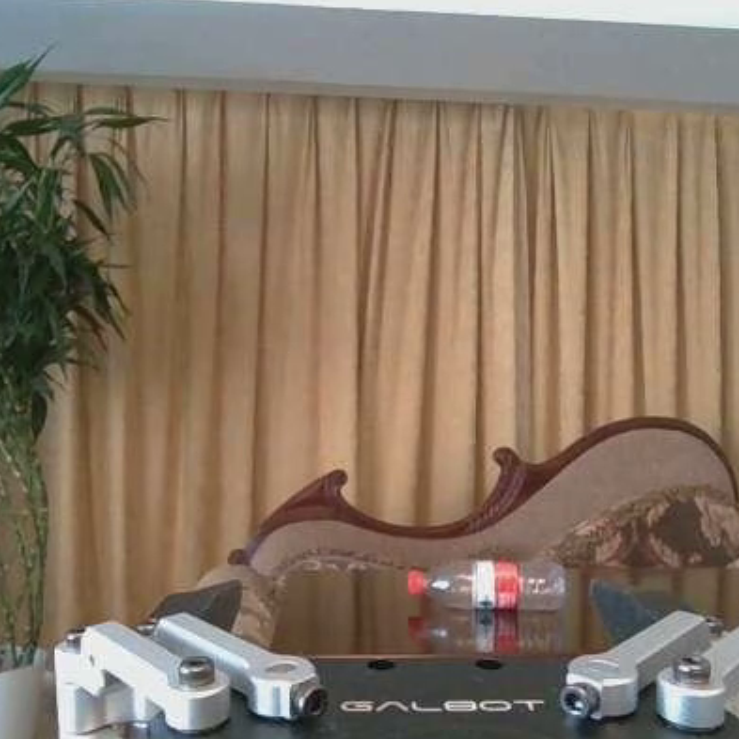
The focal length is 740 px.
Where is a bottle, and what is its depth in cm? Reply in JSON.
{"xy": [463, 583], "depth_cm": 99.8}
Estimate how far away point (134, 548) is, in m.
2.87
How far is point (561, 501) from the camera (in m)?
2.44
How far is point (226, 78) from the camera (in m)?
2.75
